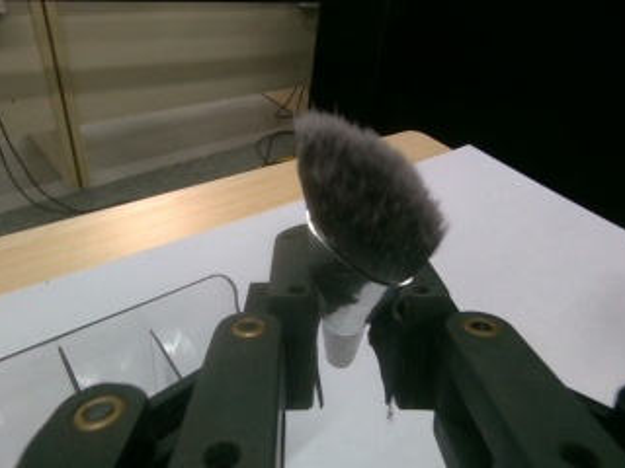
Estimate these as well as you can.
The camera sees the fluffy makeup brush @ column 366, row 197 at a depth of 69 mm.
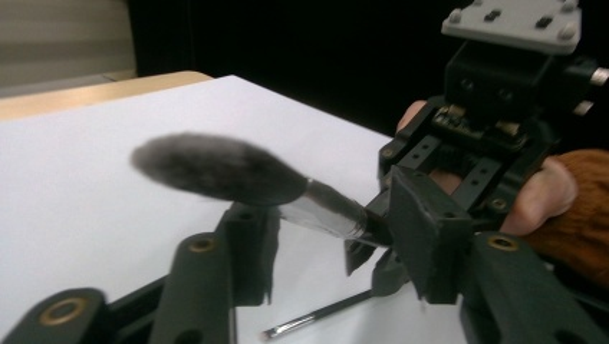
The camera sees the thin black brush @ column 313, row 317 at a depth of 210 mm.
